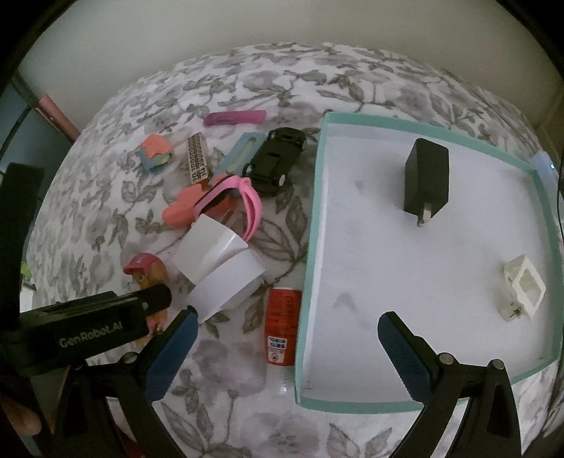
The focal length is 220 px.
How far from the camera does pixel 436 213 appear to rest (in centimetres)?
13.7

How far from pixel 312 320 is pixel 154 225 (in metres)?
0.181

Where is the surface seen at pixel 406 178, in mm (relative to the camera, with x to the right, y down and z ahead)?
(102, -59, 157)

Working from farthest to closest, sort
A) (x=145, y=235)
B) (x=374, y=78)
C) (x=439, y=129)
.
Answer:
(x=374, y=78) > (x=145, y=235) > (x=439, y=129)

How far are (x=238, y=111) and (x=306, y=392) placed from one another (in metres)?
0.292

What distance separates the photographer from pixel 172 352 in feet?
0.243

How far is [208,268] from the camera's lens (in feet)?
0.420

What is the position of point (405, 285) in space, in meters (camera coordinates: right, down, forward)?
(0.088, 0.027, 0.140)

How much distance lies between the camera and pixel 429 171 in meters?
0.124

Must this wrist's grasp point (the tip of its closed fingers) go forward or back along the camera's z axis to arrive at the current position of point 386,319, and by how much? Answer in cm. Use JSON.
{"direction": "back", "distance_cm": 3.6}

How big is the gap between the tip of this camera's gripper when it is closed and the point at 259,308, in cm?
3.5

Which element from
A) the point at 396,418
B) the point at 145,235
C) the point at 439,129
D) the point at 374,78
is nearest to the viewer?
the point at 396,418

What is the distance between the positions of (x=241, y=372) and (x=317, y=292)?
0.276ft

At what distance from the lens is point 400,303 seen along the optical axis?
0.138 m

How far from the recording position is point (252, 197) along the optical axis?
145 mm

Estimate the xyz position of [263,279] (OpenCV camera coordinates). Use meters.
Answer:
(-0.017, 0.024, 0.163)

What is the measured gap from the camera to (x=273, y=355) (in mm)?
128

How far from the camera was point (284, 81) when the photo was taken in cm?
23.8

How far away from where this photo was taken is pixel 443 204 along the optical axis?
12.4 cm

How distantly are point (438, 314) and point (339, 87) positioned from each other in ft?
0.895

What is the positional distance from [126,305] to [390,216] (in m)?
0.186

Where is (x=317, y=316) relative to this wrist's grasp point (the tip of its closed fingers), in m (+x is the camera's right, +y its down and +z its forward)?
(0.021, 0.012, 0.017)

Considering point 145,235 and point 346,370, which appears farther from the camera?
point 145,235

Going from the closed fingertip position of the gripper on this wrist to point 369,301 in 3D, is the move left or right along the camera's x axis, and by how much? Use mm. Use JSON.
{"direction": "right", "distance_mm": 58}

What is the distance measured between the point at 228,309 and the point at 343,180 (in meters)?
0.142

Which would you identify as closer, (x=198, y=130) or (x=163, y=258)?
(x=163, y=258)

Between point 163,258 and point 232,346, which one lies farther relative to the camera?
point 163,258
